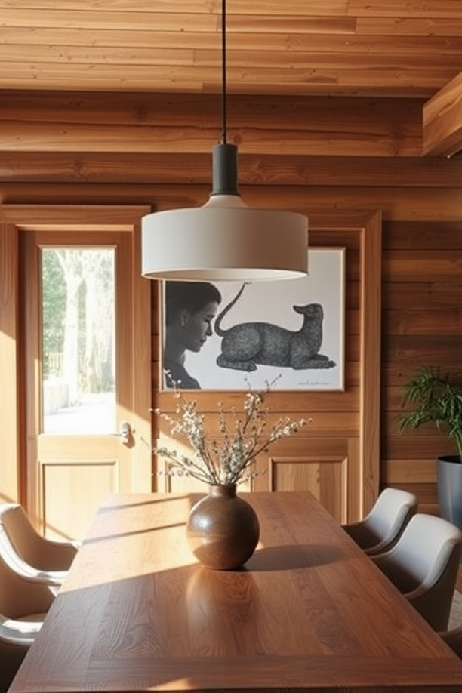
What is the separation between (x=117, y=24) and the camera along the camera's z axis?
4945 millimetres

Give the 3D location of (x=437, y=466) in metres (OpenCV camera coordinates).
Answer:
(1.28, 0.75, 5.54)

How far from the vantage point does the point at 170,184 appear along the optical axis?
553cm

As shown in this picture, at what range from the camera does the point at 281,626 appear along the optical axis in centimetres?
226

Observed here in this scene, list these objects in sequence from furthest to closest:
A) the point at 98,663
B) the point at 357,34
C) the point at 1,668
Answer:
the point at 357,34 → the point at 1,668 → the point at 98,663

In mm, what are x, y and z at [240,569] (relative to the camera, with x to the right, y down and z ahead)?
(30, 711, 2813)

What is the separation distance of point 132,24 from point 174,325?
1.72 meters

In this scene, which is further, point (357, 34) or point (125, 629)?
point (357, 34)

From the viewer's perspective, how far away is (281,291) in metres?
5.58

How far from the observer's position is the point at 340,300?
562 centimetres

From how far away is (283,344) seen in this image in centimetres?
560

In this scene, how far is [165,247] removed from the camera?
237cm

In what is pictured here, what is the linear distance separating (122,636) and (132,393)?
11.1 feet

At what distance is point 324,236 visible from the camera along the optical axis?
563 centimetres

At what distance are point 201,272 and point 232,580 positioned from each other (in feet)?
3.08

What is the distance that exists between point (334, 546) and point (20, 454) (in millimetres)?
2861

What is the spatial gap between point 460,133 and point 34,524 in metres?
3.39

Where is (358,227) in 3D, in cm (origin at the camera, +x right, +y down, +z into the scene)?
(79, -73, 559)

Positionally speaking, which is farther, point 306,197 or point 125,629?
point 306,197

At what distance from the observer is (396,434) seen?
567 centimetres

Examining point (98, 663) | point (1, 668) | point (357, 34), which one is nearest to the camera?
point (98, 663)

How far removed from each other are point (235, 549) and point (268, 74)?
338 cm

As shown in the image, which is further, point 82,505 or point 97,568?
point 82,505
